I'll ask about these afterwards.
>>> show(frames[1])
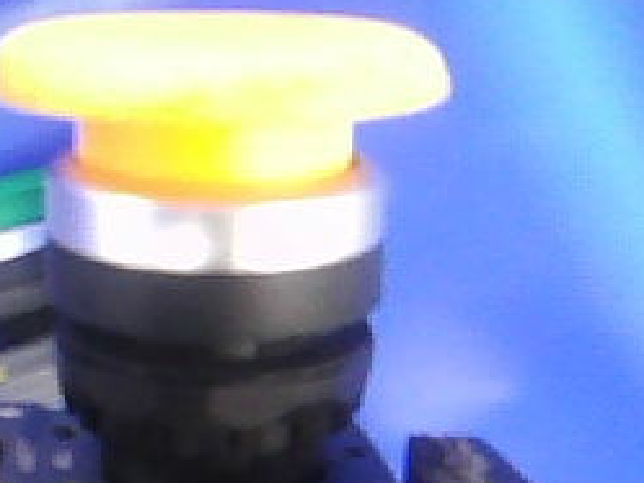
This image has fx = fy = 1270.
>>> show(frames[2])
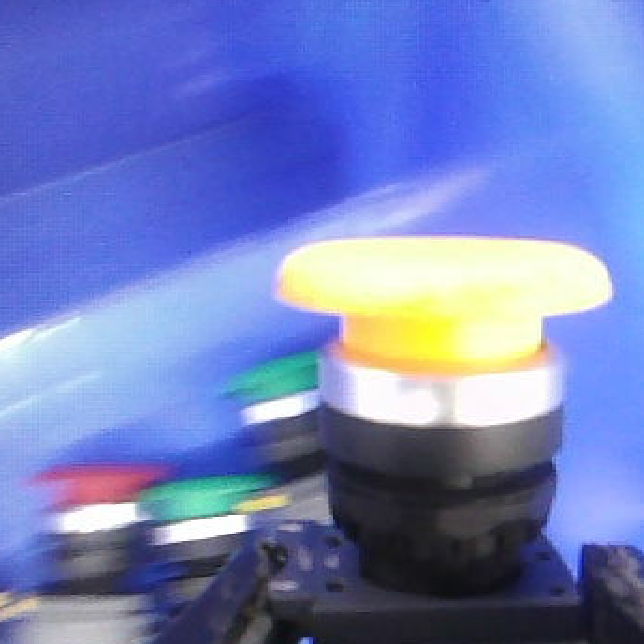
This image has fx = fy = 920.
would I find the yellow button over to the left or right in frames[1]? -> left
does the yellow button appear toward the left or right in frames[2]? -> right
